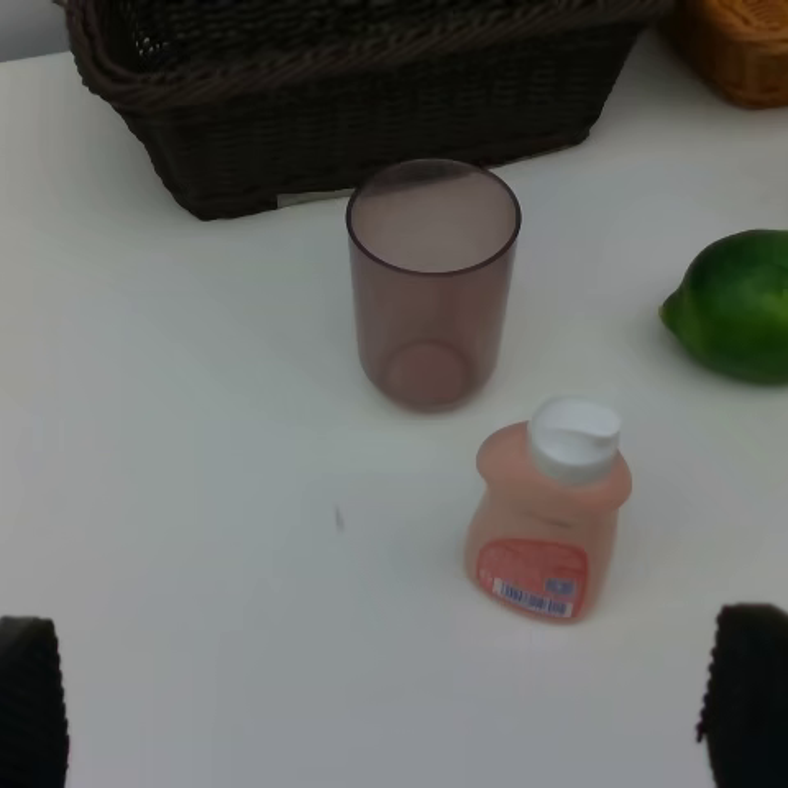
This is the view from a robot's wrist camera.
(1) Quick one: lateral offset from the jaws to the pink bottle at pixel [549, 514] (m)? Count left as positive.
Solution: -0.061
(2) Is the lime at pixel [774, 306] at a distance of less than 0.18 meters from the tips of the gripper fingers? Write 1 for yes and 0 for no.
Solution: 0
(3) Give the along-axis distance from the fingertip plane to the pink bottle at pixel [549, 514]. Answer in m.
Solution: 0.187
